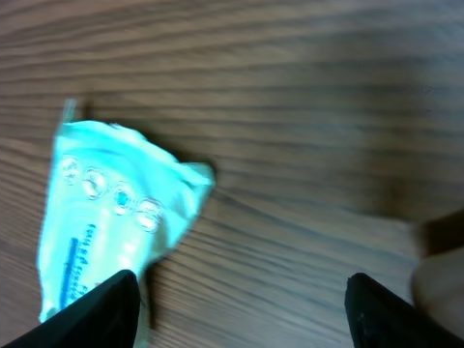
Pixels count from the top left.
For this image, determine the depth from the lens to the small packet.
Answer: around 13.1 centimetres
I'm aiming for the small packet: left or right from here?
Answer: left
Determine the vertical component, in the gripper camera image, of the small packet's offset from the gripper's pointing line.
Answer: 0.8 centimetres up
